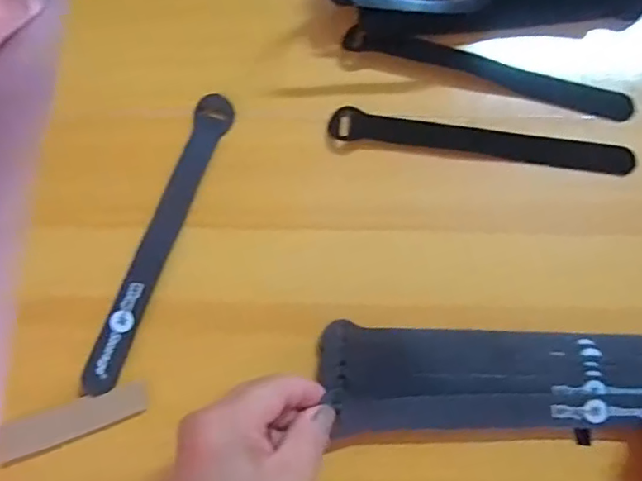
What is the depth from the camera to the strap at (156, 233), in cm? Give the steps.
Opposite edges: (223, 96), (88, 396)
Physical size across the view ~ 20.6 cm
Size in pixels = sqrt((223 - 88)**2 + (396 - 96)**2) = 329 px
Focal length ~ 570 px
Depth = focal length * physical size / size in pixels = 570 * 20.6 / 329 = 35.7 cm
